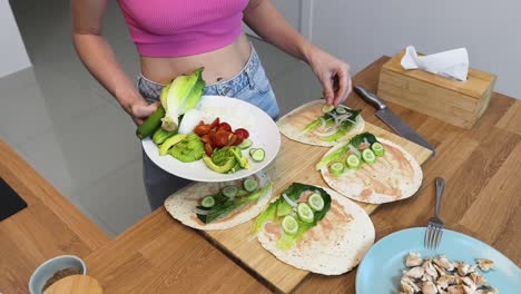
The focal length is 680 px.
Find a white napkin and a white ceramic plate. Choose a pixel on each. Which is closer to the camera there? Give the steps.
White napkin: pixel (439, 62), depth: about 153.8 cm
White ceramic plate: pixel (236, 120), depth: about 138.1 cm
Depths: 138.1 < 153.8
Answer: white ceramic plate
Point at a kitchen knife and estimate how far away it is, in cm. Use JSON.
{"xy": [392, 118], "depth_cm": 154.5}
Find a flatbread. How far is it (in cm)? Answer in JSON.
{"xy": [328, 239], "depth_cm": 125.5}
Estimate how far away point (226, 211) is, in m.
1.301
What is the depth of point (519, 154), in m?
1.451
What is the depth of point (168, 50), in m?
1.447
